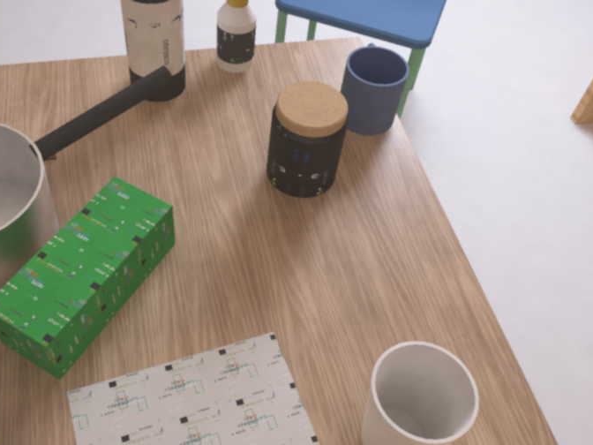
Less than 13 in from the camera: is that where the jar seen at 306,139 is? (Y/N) N
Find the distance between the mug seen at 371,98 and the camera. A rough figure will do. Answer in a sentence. Relative to the camera, the mug seen at 371,98 sits at a depth of 32 in.
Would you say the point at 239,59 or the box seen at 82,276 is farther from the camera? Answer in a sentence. Looking at the point at 239,59 and the box seen at 82,276, the one further back is the point at 239,59.
